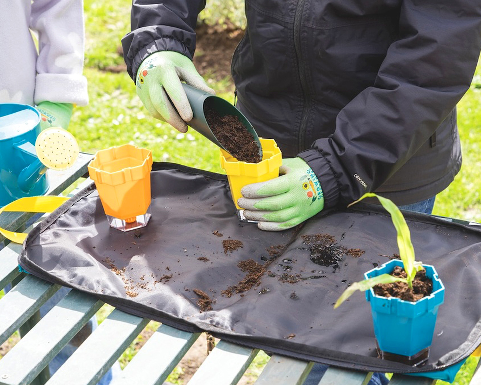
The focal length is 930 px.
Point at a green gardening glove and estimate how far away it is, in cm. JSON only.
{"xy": [283, 197], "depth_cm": 120.9}
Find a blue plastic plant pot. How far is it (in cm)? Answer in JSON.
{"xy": [404, 315], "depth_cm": 95.7}
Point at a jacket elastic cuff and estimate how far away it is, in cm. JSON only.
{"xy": [156, 48], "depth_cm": 135.0}
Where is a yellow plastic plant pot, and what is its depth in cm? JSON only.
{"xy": [123, 184], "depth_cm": 118.6}
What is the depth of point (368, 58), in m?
1.274
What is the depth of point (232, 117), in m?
1.266
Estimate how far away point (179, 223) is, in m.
1.234
